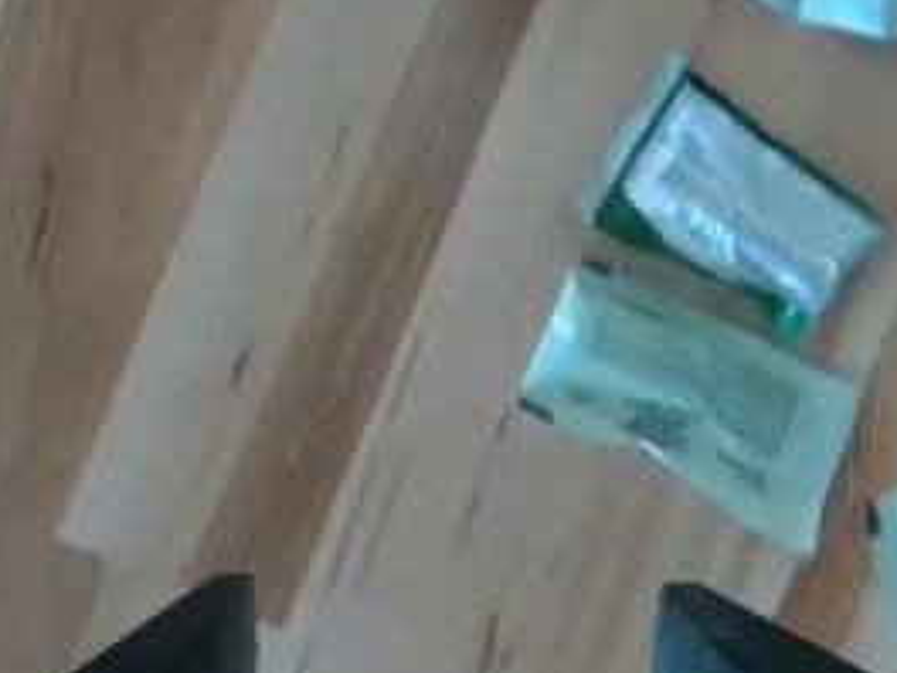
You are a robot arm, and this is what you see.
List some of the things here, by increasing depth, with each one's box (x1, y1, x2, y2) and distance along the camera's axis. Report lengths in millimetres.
green white candy packet: [581, 54, 883, 340]; 209 mm
green white candy packet: [520, 262, 860, 554]; 212 mm

